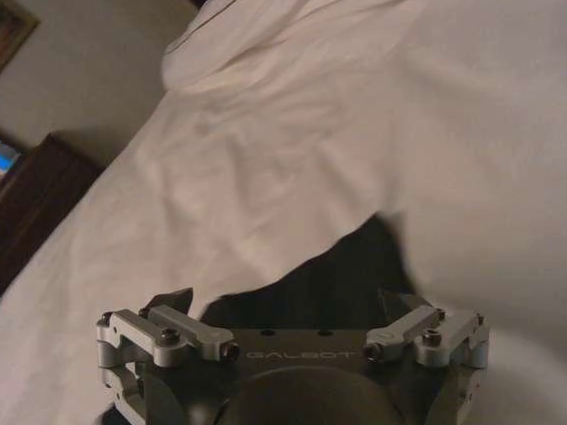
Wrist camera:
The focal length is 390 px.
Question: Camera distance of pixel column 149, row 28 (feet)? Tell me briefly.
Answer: Estimated at 10.2 ft.

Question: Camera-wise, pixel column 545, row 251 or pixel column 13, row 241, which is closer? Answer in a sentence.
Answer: I'd say pixel column 545, row 251.

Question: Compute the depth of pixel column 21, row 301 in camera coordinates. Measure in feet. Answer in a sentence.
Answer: It's about 3.4 ft away.

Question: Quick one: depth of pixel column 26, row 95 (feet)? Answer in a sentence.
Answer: It's about 9.2 ft away.

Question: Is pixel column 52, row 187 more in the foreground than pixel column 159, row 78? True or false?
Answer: true

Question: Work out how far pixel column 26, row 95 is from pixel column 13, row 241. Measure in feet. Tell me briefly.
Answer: Around 3.6 ft.

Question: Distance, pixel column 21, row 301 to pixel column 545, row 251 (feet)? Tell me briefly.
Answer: Straight line: 3.9 ft.

